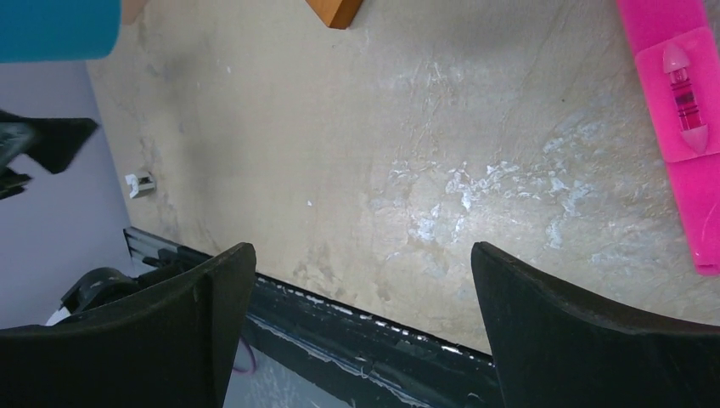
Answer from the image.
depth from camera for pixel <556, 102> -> 190 mm
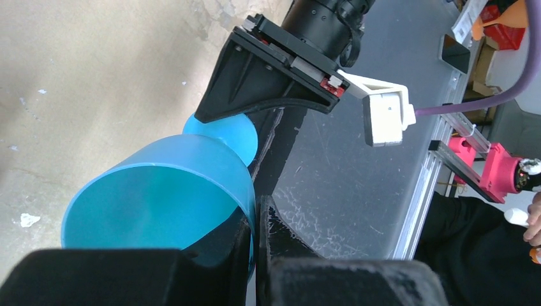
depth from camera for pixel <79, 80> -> 336 mm
